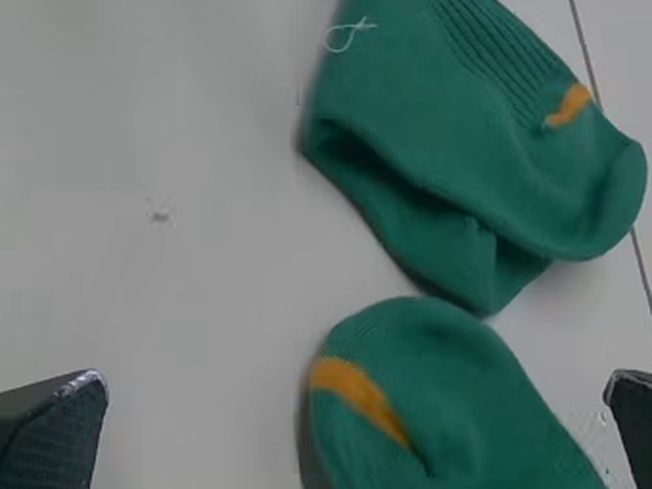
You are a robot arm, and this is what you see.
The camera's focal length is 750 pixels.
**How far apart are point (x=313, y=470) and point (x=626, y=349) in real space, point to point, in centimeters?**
14.2 cm

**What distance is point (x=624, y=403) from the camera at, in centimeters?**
9.9 cm

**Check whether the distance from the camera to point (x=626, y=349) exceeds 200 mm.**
Yep

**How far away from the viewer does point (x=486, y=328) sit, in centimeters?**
18.2 cm

